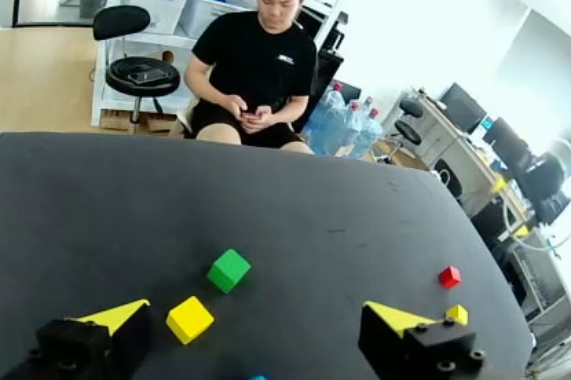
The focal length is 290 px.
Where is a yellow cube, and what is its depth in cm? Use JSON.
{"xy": [189, 318], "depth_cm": 23.7}
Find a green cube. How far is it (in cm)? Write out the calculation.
Location: (229, 270)
Edges: (215, 284), (241, 258)
Size in pixels = sqrt((241 - 215)**2 + (284 - 258)**2) = 37 px
True size ~ 4.0 cm
Distance = focal length * true size / size in pixels = 290 * 4.0 / 37 = 31.4 cm
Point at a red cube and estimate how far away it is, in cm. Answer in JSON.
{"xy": [449, 277], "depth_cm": 45.2}
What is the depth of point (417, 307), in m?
0.396
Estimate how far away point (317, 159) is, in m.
0.574
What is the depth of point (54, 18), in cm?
212.8
